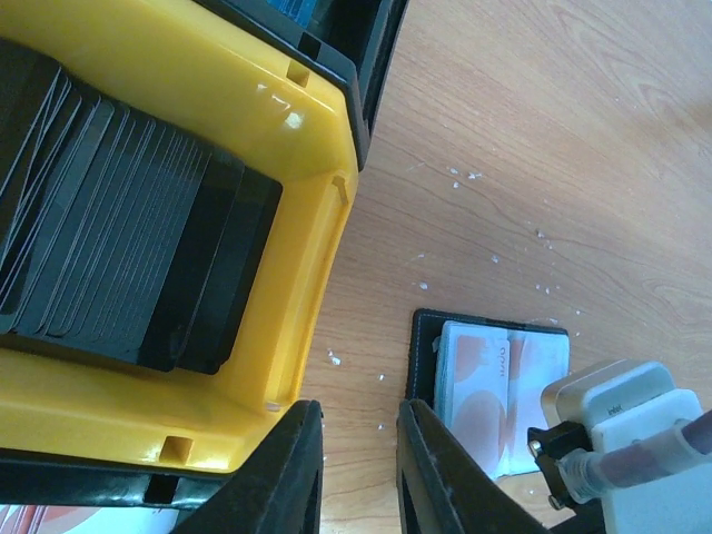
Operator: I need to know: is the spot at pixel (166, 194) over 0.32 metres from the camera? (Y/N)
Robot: N.
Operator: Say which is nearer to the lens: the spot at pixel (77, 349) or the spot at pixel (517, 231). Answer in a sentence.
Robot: The spot at pixel (77, 349) is nearer.
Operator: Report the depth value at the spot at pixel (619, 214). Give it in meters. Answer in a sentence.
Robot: The spot at pixel (619, 214) sits about 0.395 metres away.
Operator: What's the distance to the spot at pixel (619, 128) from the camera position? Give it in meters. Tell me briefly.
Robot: About 0.400 metres from the camera.
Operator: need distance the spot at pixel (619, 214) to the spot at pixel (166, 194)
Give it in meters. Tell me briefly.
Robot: About 0.389 metres, straight-line.
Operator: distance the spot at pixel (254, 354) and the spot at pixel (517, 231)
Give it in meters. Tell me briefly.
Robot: About 0.222 metres, straight-line.
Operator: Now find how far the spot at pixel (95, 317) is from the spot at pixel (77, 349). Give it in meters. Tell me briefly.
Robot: 0.012 metres or so.
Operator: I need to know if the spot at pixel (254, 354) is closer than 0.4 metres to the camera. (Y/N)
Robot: Y.
